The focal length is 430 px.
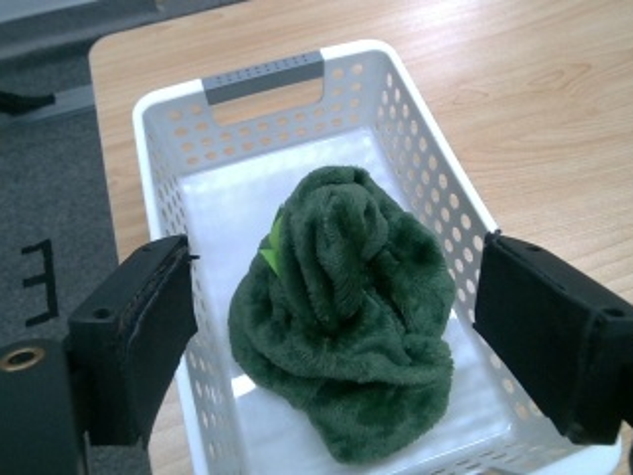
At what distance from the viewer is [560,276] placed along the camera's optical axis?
0.081 metres

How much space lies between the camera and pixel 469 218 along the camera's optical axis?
238mm

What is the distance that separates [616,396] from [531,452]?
0.168m

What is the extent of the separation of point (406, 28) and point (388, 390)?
0.329 meters

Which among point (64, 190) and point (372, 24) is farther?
point (64, 190)

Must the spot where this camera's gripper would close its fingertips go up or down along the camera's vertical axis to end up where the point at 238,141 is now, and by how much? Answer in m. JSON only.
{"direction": "up", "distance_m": 0.078}

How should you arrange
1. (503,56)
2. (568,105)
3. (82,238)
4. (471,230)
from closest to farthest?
(471,230), (568,105), (503,56), (82,238)

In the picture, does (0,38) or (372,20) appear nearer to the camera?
(372,20)

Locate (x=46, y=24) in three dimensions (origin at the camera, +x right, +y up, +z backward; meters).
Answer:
(-0.776, 0.611, -1.179)

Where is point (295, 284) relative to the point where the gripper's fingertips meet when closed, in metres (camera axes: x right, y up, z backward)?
(-0.013, -0.014, -0.088)

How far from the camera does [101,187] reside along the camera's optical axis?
3.275 feet

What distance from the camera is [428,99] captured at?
0.362 m

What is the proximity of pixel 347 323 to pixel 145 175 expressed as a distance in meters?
0.136

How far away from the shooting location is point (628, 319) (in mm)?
68

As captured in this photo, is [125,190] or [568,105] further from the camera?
[568,105]

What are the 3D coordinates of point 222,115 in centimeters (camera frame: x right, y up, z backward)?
(-7.3, 9.4, -32.8)

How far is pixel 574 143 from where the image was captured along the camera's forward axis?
0.344 m

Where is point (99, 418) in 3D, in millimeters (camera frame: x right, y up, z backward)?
(-35, -29, -67)

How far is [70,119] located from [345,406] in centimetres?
116.0

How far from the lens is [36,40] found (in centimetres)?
118.7

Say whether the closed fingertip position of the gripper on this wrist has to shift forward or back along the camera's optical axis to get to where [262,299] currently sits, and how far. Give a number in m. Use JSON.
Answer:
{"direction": "forward", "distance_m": 0.116}

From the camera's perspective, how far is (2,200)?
978 mm

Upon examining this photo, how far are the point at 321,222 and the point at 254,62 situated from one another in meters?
0.244

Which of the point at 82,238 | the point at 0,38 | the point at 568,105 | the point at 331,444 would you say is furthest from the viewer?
the point at 0,38

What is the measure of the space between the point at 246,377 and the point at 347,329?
0.092m

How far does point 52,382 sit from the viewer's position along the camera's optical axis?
5.6 centimetres

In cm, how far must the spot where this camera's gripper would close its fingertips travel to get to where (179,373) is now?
11.2
